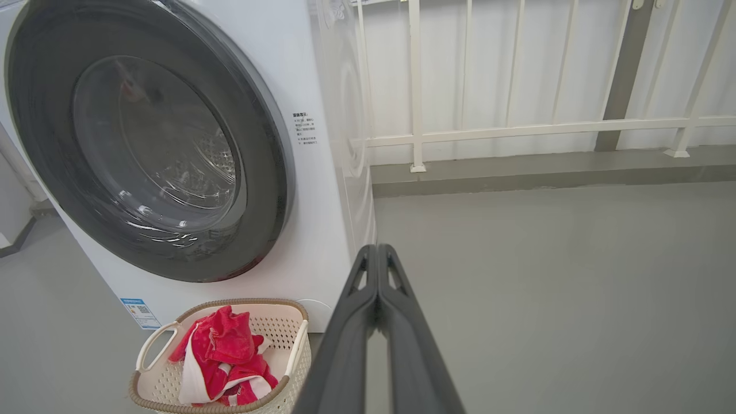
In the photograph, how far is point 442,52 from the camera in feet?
4.288

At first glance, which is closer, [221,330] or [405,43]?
[221,330]

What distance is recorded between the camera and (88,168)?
51.8 centimetres

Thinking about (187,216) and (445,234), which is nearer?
(187,216)

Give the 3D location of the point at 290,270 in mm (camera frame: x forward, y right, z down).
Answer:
(585, -155, 82)

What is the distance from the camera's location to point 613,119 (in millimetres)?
1275

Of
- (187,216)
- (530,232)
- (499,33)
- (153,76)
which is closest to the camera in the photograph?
(153,76)

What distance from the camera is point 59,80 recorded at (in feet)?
1.377

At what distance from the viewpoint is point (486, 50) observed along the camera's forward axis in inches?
49.85

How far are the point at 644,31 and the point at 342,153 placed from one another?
1520mm

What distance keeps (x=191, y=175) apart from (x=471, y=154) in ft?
4.497

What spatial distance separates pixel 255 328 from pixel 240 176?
1.230 feet

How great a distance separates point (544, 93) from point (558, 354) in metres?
1.248

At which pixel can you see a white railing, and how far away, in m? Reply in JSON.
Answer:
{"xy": [519, 130], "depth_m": 1.308}

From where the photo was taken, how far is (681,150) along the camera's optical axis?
121.6cm

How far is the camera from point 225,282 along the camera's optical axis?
620 millimetres

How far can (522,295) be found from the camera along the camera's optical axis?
29.55 inches

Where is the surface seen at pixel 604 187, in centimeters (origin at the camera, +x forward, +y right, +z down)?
(123.1, 106.6, -19.5)
